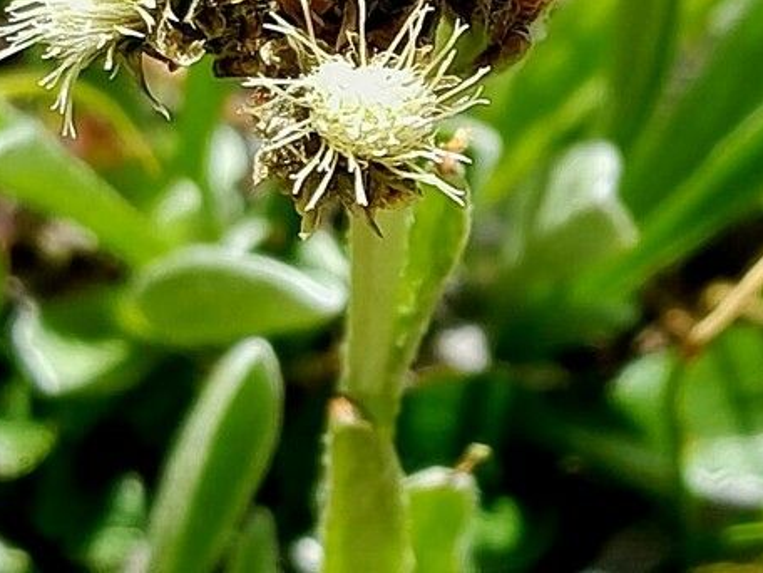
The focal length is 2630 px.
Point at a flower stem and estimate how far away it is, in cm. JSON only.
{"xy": [378, 376], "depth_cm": 8.4}
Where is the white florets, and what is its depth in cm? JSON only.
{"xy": [365, 111], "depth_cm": 7.0}
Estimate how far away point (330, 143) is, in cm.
7.0
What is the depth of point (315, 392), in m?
0.11
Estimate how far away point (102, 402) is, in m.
0.10
